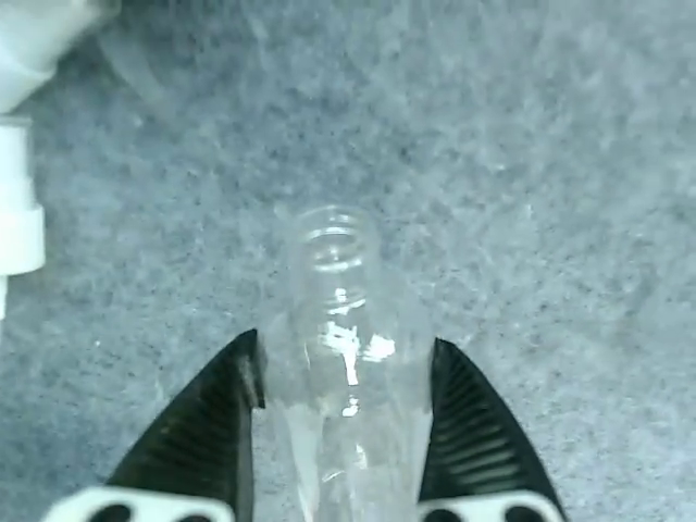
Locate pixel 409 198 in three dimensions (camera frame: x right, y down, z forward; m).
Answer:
(0.014, -0.018, 0.139)

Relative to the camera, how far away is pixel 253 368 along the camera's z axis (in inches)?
4.35

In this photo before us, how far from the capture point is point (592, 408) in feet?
0.55

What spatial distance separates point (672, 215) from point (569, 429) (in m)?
0.08

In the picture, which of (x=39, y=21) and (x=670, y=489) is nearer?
(x=39, y=21)

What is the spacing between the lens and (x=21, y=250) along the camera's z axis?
5.13 inches

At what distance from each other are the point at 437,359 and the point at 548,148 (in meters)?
0.07

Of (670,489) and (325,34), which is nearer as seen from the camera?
(325,34)

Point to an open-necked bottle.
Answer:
(337, 294)

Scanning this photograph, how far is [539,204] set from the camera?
0.14m

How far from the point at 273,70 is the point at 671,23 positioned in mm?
101

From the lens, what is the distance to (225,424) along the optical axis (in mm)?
93

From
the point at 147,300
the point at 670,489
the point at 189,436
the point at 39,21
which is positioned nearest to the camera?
the point at 189,436

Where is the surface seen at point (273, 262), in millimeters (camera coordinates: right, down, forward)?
(-26, 0, 147)

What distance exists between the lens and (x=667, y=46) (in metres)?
0.12

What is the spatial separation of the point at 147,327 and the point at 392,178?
0.09 meters

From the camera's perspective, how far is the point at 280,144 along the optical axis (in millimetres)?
134

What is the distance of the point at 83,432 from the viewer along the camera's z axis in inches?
6.68
